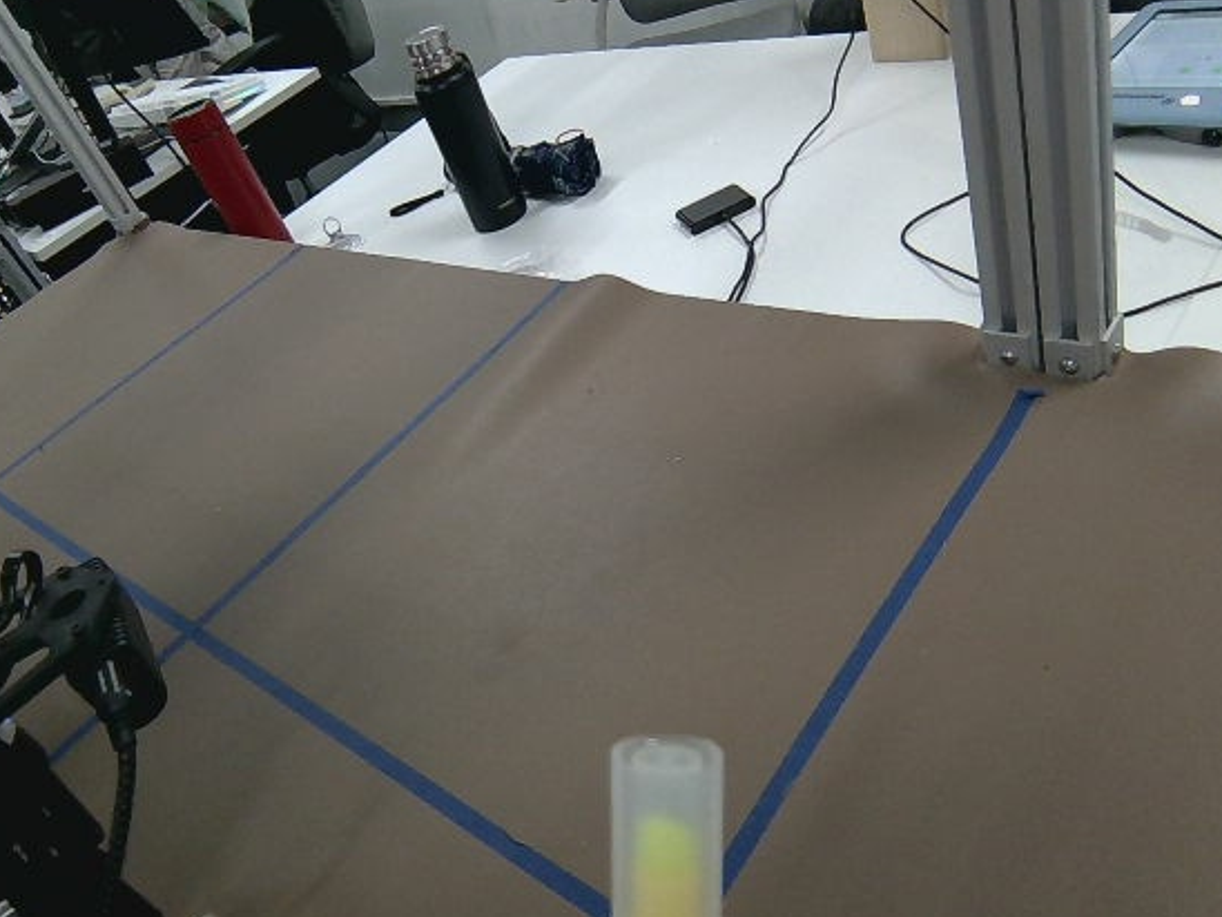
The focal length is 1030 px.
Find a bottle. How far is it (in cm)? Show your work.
Position in the image: (447, 85)
Edges: (424, 32), (505, 225)
Size in the image = sqrt((505 - 424)^2 + (225 - 32)^2) = 209 px
Real size ≈ 22.9 cm
Depth = focal length * real size / size in the image = 1030 * 22.9 / 209 = 112.9 cm
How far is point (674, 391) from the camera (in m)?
0.684
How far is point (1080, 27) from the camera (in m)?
0.443
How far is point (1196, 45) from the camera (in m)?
0.934
